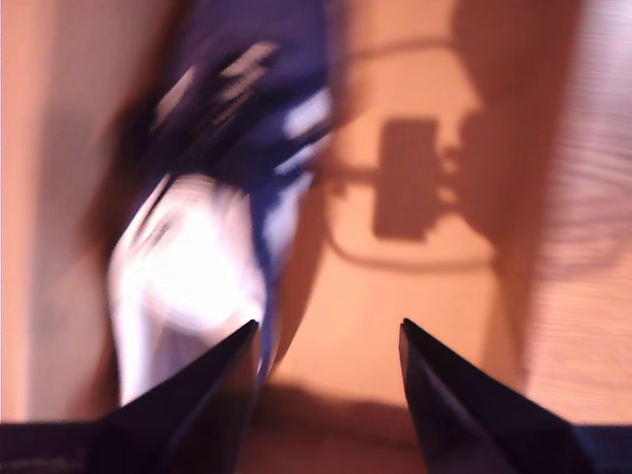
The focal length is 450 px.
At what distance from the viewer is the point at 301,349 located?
291 mm

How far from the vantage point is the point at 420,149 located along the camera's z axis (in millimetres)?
266

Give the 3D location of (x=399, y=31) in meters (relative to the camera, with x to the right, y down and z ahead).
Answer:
(0.045, -0.119, 0.260)

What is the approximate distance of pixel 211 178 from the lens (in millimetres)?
225

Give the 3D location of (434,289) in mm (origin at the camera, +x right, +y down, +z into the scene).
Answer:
(68, 32, 274)

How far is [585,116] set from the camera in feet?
0.825

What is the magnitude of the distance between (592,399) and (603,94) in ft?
0.578

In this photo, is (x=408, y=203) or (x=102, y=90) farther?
(x=408, y=203)

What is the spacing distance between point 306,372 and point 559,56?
0.784ft

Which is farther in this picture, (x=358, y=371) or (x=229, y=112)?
(x=358, y=371)

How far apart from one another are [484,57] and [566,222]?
0.105 metres

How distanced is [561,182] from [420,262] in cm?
9.1

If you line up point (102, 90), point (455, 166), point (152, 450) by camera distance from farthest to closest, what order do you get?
point (455, 166) > point (102, 90) > point (152, 450)

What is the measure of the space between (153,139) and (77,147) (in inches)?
1.47

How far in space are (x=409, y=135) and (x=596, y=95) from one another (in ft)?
0.339

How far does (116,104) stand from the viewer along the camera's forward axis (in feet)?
0.736

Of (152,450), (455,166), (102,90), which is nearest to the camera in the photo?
(152,450)

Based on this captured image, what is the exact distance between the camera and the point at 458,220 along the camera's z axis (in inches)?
10.51

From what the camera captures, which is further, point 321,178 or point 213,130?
point 321,178

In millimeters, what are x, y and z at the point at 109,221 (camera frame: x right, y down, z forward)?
(-113, -8, 239)

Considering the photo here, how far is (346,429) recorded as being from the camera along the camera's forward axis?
0.292 meters

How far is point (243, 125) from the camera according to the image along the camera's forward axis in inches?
8.83

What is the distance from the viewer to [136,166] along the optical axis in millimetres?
245
